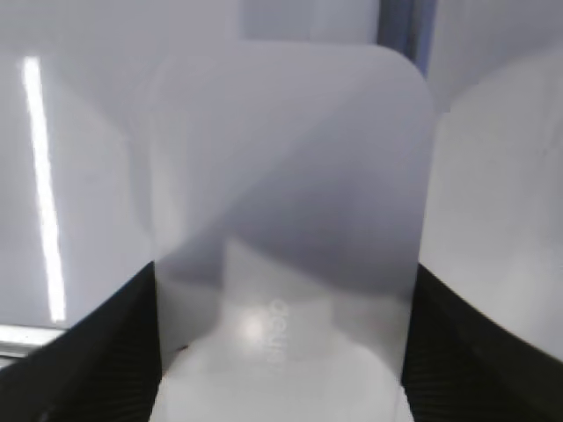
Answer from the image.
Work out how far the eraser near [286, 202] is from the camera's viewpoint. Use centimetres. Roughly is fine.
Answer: 10 centimetres
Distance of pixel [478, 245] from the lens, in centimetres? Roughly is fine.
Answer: 19 centimetres
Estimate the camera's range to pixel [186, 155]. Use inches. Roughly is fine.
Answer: 4 inches
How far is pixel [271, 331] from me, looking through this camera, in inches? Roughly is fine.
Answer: 4 inches
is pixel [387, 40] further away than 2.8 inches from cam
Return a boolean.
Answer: true
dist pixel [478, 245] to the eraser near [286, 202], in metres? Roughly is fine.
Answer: 0.13 metres
